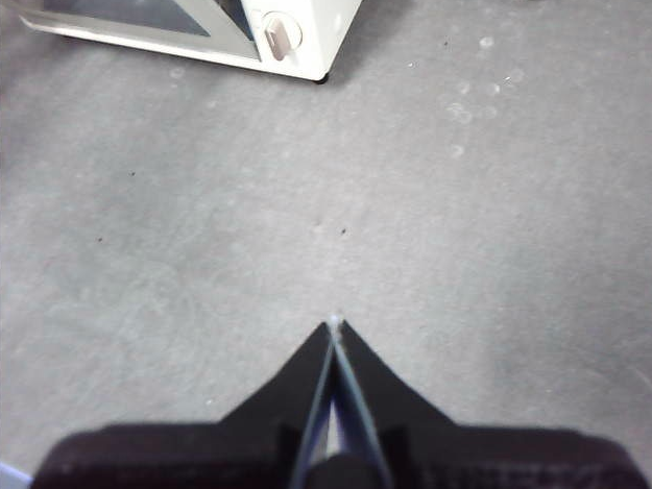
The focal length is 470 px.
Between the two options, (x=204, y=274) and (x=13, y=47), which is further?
(x=13, y=47)

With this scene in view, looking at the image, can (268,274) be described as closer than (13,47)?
Yes

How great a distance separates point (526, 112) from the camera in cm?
43.2

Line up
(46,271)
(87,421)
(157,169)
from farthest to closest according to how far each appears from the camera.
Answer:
(157,169) > (46,271) > (87,421)

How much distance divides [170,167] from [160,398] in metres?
0.215

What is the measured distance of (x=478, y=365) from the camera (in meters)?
0.337

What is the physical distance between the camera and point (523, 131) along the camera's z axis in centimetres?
42.3

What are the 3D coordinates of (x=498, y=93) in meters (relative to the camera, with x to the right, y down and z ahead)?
(0.164, -0.145, 0.447)

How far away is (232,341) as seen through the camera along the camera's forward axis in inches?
14.50

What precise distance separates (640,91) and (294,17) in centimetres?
32.0

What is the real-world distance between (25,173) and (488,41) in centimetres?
48.2

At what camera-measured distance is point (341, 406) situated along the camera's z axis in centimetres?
10.9

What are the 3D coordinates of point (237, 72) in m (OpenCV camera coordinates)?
(-0.094, -0.183, 0.501)

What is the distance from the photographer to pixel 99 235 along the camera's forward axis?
1.403 feet

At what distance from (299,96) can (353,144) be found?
8.4 cm

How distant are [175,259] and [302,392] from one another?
342 millimetres

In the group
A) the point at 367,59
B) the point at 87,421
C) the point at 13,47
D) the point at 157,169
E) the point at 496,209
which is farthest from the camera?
the point at 13,47

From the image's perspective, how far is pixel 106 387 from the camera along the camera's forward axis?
14.31 inches

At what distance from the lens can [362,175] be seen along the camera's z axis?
42.4cm

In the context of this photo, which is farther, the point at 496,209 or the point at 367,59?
the point at 367,59

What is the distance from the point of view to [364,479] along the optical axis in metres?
0.081

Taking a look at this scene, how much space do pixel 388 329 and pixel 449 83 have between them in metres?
0.256

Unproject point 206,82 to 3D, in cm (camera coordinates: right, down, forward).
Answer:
(-12.6, -17.1, 49.9)
